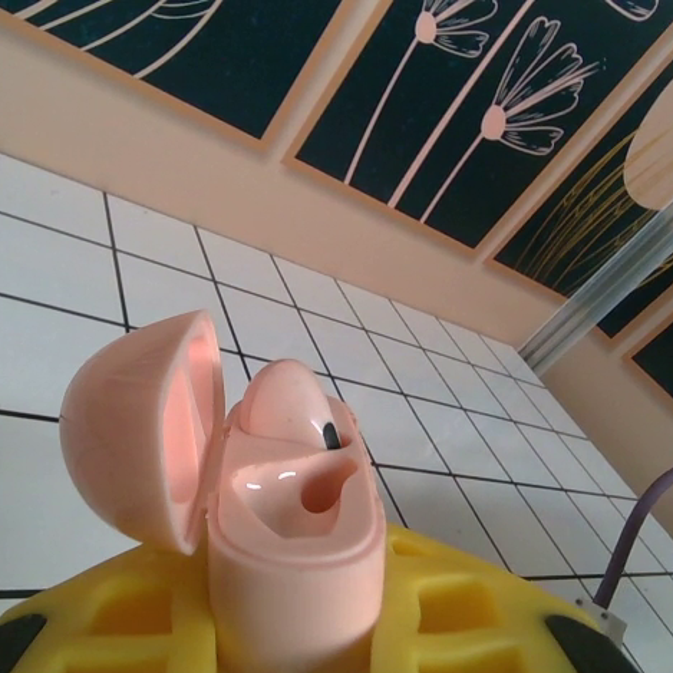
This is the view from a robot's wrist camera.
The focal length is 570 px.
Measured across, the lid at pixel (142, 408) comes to 0.9 inches.
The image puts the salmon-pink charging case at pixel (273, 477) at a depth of 3.1 inches.
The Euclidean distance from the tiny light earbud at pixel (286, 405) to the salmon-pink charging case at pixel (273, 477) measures 0.5 inches.
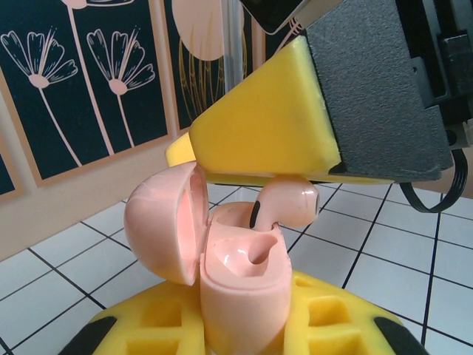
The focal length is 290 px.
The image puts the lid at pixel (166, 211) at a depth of 2.8 inches.
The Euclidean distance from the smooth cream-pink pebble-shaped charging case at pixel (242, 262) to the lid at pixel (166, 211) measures 0.9 inches.
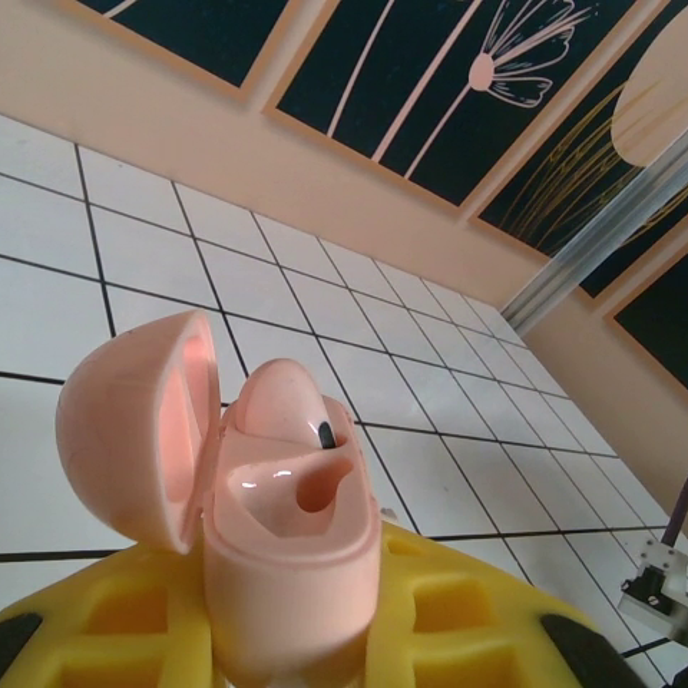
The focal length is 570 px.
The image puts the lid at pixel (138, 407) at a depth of 2.4 inches.
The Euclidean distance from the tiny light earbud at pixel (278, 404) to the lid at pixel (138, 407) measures 1.0 inches.
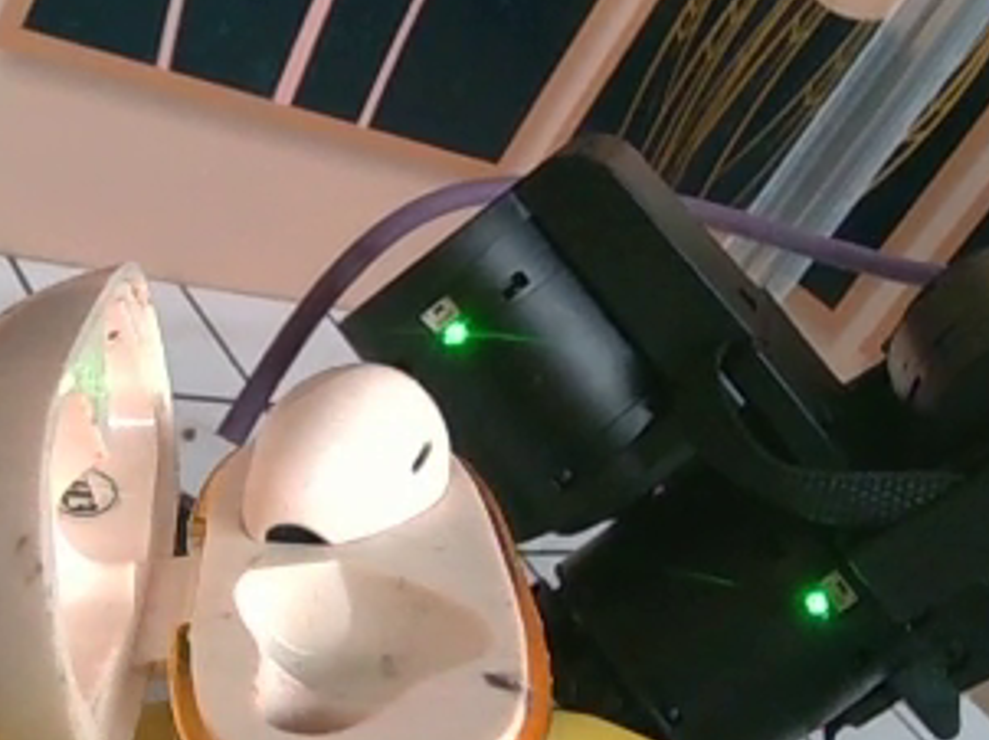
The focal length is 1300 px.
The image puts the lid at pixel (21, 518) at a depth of 2.7 inches.
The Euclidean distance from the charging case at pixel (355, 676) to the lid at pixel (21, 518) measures 1.0 inches.
